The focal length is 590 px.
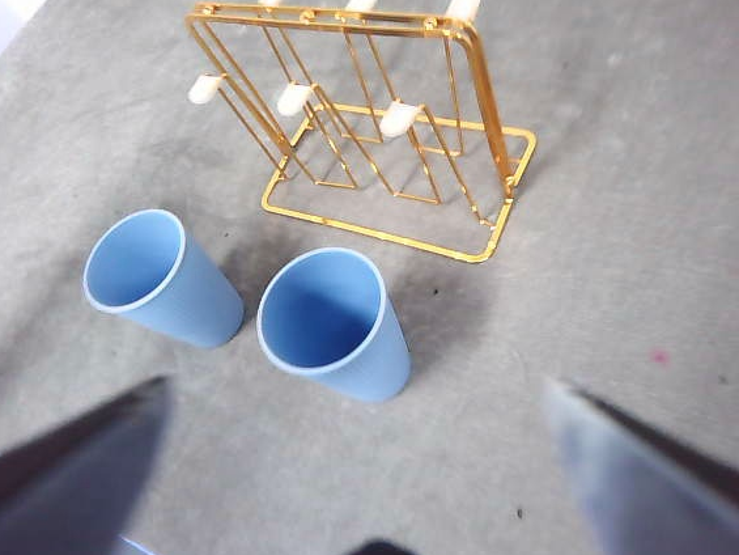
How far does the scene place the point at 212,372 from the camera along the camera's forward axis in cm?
48.6

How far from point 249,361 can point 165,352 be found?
0.084m

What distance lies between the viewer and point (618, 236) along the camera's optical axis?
426 mm

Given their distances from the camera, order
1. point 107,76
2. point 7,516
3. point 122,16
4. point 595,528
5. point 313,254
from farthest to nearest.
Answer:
point 122,16 → point 107,76 → point 313,254 → point 595,528 → point 7,516

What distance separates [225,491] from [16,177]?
48.7 centimetres

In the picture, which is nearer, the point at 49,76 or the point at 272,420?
the point at 272,420

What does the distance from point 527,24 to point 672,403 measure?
0.366 metres

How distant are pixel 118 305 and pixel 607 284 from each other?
1.166 feet

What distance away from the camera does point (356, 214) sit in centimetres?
51.4

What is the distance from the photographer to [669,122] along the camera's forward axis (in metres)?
0.454

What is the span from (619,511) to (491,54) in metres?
0.512

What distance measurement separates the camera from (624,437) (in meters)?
0.104

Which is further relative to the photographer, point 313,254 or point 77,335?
point 77,335

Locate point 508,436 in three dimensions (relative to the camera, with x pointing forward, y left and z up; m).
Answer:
(0.388, -0.091, -0.105)

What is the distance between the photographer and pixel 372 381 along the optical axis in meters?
0.376

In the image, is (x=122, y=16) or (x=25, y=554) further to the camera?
(x=122, y=16)

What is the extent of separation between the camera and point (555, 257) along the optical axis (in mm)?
434

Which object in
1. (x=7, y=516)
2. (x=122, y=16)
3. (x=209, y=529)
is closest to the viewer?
(x=7, y=516)

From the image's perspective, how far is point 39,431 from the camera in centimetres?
51.2

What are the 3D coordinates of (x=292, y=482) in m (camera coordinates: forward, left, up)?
(0.420, 0.055, -0.146)

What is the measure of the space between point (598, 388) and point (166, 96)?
0.557 metres

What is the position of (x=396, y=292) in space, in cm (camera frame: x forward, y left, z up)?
(46.5, -2.2, -1.2)

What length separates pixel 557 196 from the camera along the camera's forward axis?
456 mm
